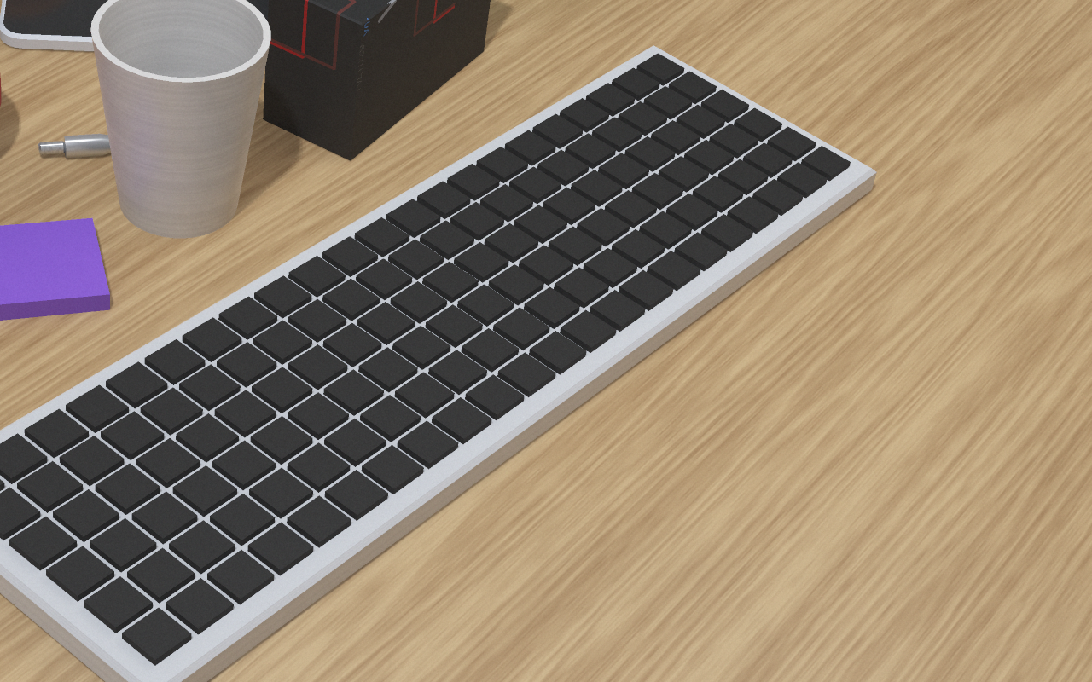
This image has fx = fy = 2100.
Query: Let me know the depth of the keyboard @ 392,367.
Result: Approximately 80.5 cm
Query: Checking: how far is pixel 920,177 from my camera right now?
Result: Approximately 97.3 cm
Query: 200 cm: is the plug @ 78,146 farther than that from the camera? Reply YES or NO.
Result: NO
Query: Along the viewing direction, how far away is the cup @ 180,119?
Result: Approximately 82.2 cm
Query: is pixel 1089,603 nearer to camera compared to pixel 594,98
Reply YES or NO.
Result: YES
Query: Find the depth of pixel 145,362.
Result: Approximately 79.2 cm
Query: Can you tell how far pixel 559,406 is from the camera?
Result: Approximately 80.9 cm
